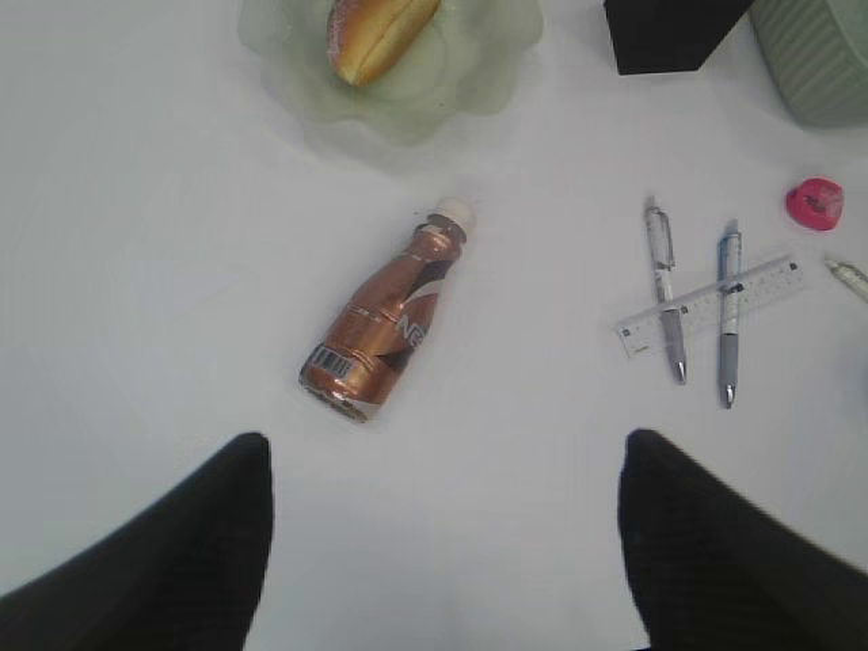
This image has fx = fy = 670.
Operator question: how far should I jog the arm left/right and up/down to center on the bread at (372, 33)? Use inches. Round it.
Left by 2 inches, up by 3 inches.
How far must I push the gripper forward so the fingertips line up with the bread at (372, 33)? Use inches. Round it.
16 inches.
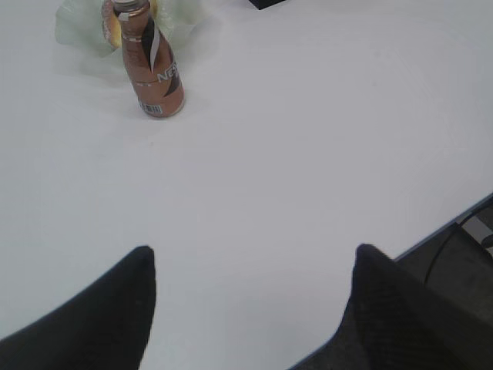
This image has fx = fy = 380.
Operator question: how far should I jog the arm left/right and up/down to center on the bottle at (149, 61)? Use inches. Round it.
Left by 4 inches, up by 1 inch.
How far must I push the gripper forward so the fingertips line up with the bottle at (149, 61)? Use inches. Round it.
13 inches.
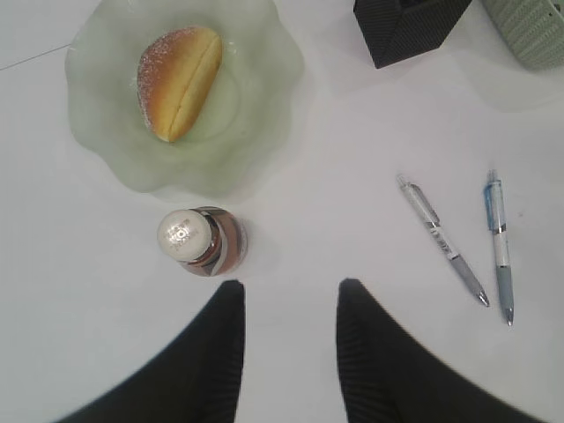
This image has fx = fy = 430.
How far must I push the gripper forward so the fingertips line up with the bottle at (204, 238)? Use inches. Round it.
6 inches.
